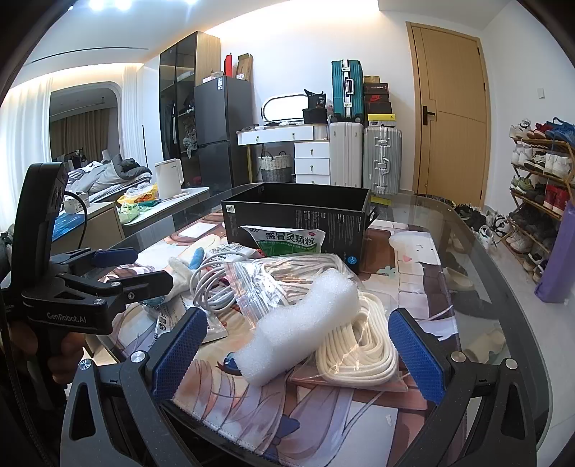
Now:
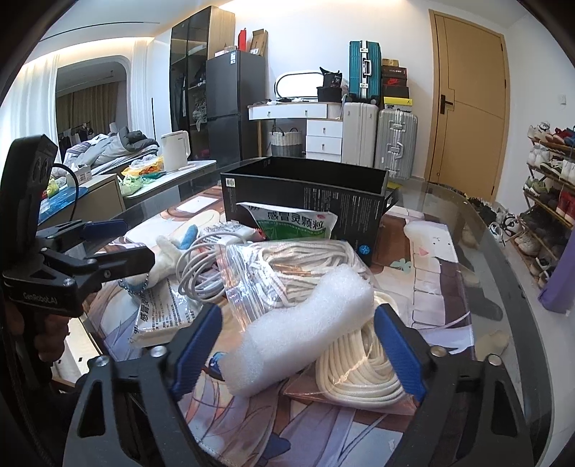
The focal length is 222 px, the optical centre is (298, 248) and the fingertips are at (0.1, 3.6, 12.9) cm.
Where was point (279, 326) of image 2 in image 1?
[283, 319]
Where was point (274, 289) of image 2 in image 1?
[276, 295]
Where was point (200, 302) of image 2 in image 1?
[212, 312]
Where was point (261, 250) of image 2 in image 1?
[263, 264]
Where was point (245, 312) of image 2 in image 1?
[254, 314]
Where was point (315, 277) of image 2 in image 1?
[310, 284]
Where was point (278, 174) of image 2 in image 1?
[272, 199]
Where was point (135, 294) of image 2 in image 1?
[153, 308]
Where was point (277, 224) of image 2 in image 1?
[274, 243]
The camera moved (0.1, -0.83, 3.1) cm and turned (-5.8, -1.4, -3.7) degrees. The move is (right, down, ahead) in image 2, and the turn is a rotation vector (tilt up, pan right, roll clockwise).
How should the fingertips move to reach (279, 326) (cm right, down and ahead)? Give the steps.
Match in image 1: (283, 319)
Lens distortion: small
Corrected for the turn = (283, 319) rotated by (5.8, 1.4, 3.7) degrees = (285, 294)
Disparity in y = 294 - 326 = -32 px
Pixels from centre = 294 - 248 = 46 px
Depth = (focal length × move down - pixels from centre × move ahead) / disparity = (222 × (-0.83) - 46 × 3.1) / (-32) = (-184.26 - 142.6) / (-32) = -326.86 / (-32) = 10.2 cm
Right of the camera = (x - centre x) × depth / focal length = (279 - 298) × 10.2 / 222 = -0.9 cm
Down from the camera = (y - centre y) × depth / focal length = (326 - 248) × 10.2 / 222 = 3.6 cm
Offset = (right, down, depth) - fingertips = (-0.9, 3.6, 10.2) - (0.1, 3.6, 12.9) = (-1.0, 0.0, -2.7) cm
Between the fingers? maybe
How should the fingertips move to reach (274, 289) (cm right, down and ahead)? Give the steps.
Match in image 1: (276, 295)
Lens distortion: small
Corrected for the turn = (276, 295) rotated by (5.8, 1.4, 3.7) degrees = (280, 271)
Disparity in y = 271 - 289 = -18 px
Pixels from centre = 271 - 248 = 23 px
Depth = (focal length × move down - pixels from centre × move ahead) / disparity = (222 × (-0.83) - 23 × 3.1) / (-18) = (-184.26 - 71.3) / (-18) = -255.56 / (-18) = 14.2 cm
Right of the camera = (x - centre x) × depth / focal length = (274 - 298) × 14.2 / 222 = -1.5 cm
Down from the camera = (y - centre y) × depth / focal length = (289 - 248) × 14.2 / 222 = 2.6 cm
Offset = (right, down, depth) - fingertips = (-1.5, 2.6, 14.2) - (0.1, 3.6, 12.9) = (-1.6, -1.0, 1.3) cm
Between the fingers? maybe
